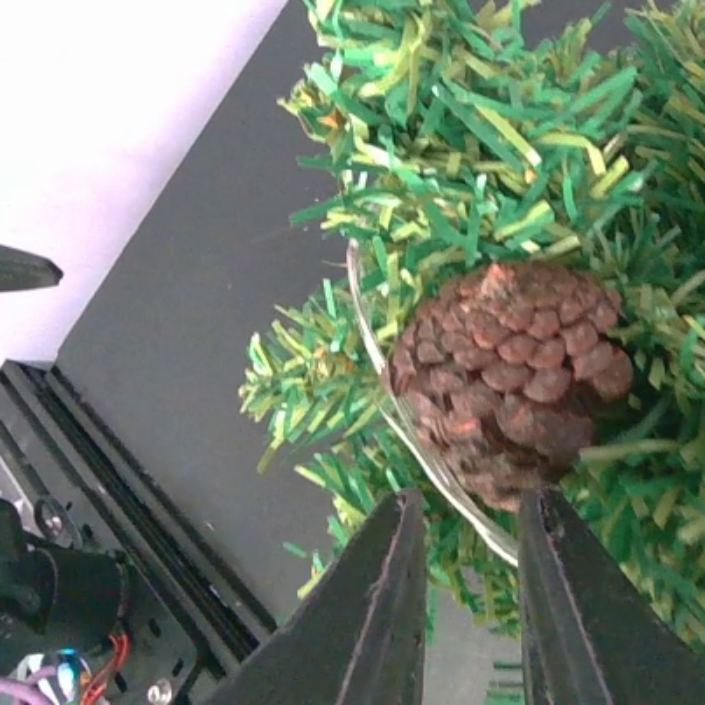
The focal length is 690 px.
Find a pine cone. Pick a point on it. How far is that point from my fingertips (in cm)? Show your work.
Where the fingertips would meet: pixel (471, 525), depth ~ 9.6 cm
Pine cone: pixel (502, 364), depth ~ 10.7 cm
Forward = object depth - fingertip depth = 10.7 - 9.6 = 1.1 cm
Right of the fingertips ~ 0.5 cm
Down from the fingertips ~ -2.1 cm
Straight-line distance = sqrt(forward**2 + right**2 + down**2) = sqrt(1.1**2 + 0.5**2 + (-2.1)**2) = 2.4 cm
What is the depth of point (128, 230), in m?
0.724
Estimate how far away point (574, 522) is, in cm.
7.9
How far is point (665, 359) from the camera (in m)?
0.115
